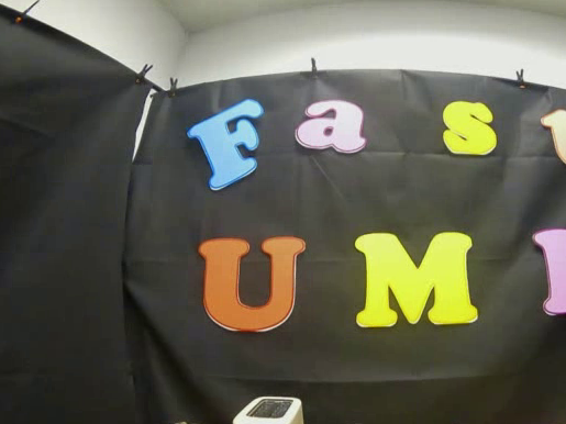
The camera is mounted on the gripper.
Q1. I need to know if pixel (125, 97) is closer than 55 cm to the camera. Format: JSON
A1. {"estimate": false}

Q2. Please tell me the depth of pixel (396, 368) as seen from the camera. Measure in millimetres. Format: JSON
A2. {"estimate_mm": 815}

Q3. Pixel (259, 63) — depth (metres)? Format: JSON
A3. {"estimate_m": 1.99}

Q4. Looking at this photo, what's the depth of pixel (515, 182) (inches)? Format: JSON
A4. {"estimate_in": 37}

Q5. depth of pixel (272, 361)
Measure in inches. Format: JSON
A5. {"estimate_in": 35}

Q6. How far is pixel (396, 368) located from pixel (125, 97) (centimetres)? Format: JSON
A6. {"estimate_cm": 136}

